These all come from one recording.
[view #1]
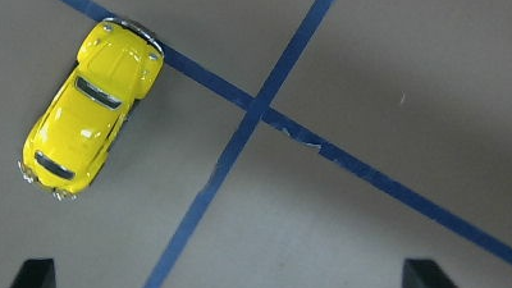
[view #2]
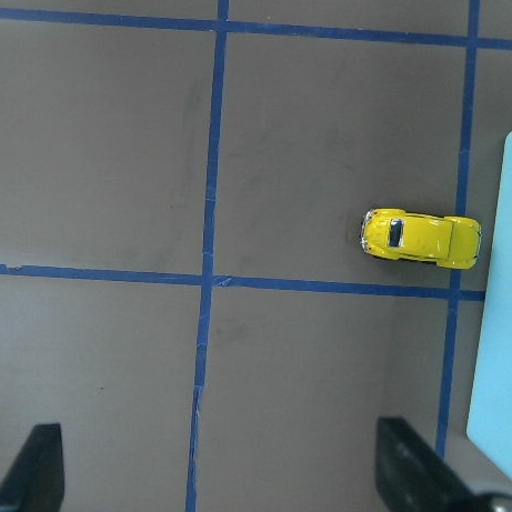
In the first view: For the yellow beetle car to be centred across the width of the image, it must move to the right.
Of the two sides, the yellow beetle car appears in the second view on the right.
